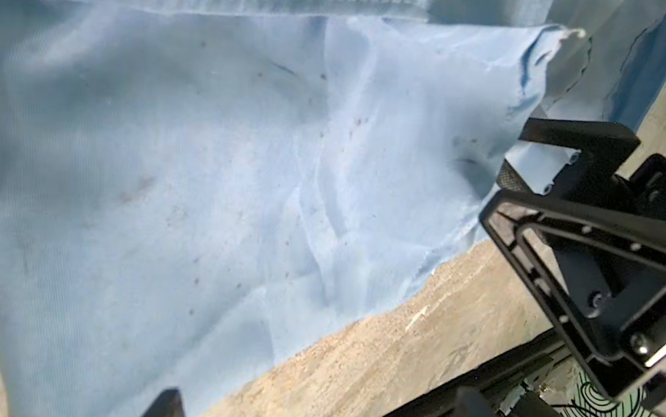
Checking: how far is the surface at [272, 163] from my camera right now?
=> 6.1 inches
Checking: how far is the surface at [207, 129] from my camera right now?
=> 5.4 inches
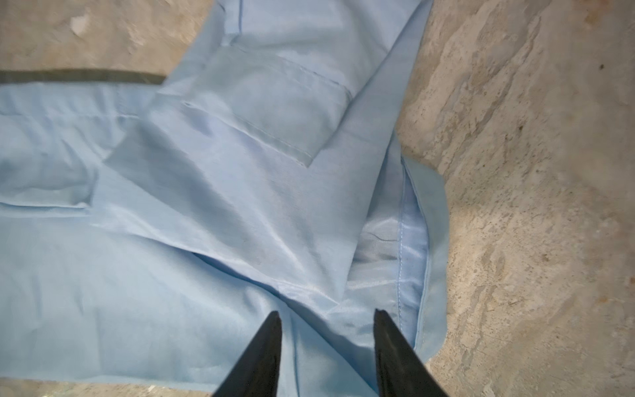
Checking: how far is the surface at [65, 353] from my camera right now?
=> 7.6 inches
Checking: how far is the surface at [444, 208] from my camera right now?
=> 6.6 inches
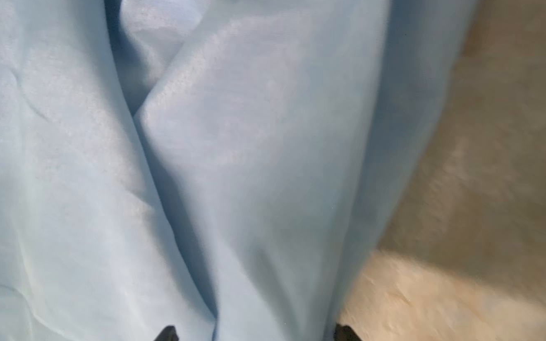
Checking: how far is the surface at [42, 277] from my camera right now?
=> 5.8 inches
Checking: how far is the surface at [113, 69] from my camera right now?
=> 4.9 inches
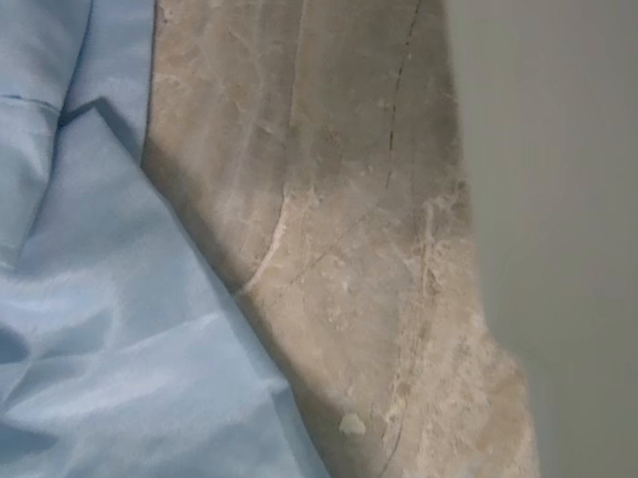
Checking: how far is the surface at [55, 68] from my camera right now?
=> 5.4 inches
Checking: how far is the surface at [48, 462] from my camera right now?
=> 6.1 inches
